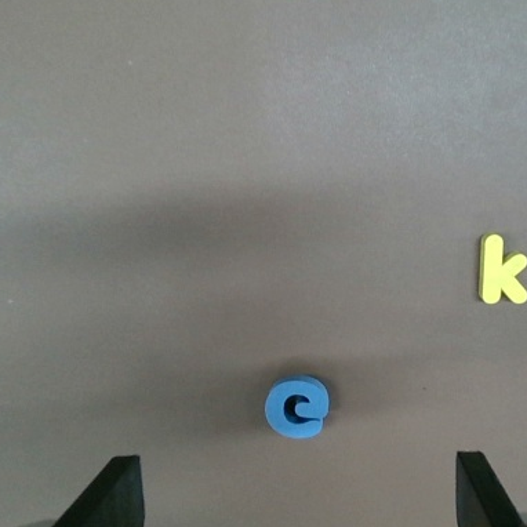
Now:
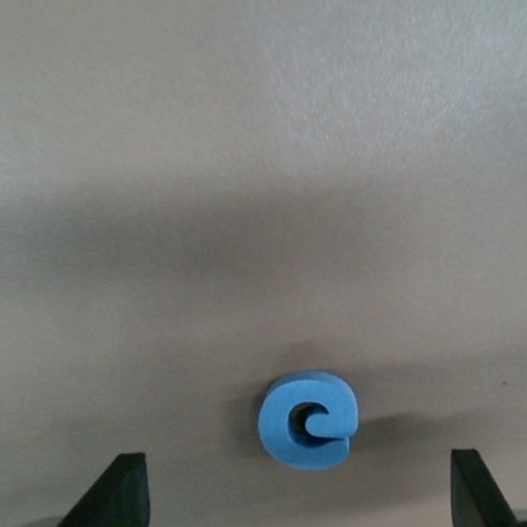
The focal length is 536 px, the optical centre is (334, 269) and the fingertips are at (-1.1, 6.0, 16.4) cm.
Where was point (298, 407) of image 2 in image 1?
[291, 398]
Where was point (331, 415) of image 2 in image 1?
[311, 404]
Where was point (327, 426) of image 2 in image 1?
[308, 410]
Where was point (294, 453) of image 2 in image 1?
[286, 426]
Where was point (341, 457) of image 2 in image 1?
[316, 430]
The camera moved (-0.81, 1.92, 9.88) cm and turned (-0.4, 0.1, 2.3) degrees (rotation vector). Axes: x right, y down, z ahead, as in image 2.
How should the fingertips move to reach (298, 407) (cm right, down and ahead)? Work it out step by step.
Match in image 1: (291, 398)
Lens distortion: small, but the point shifts too little to triangulate reliably
Depth: about 17.3 cm
Right of the camera = (x - centre x) * depth / focal length = (298 - 334) * 17.3 / 536 = -1.2 cm
Down from the camera = (y - centre y) * depth / focal length = (407 - 269) * 17.3 / 536 = 4.5 cm
Offset = (right, down, depth) - fingertips = (-1.2, 4.5, 17.3) - (-1.1, 6.0, 16.4) = (-0.1, -1.5, 0.9) cm
Between the fingers? maybe
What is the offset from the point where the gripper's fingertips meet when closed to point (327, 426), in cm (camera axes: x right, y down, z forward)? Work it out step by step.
Match in image 1: (308, 410)
Lens distortion: small
Without the rotation = (308, 410) rotated by (0.4, -0.1, -2.3) degrees = (313, 407)
Disparity in y = 407 - 426 = -19 px
Pixels from centre = 407 - 269 = 138 px
Depth = (focal length * move down - pixels from centre * move ahead) / disparity = (536 * 1.92 - 138 * 9.88) / (-19) = (1029.12 - 1363.44) / (-19) = -334.32 / (-19) = 17.6 cm
Right of the camera = (x - centre x) * depth / focal length = (327 - 334) * 17.6 / 536 = -0.2 cm
Down from the camera = (y - centre y) * depth / focal length = (426 - 269) * 17.6 / 536 = 5.2 cm
Offset = (right, down, depth) - fingertips = (-0.2, 5.2, 17.6) - (-1.1, 6.0, 16.4) = (0.9, -0.8, 1.2) cm
Between the fingers? maybe
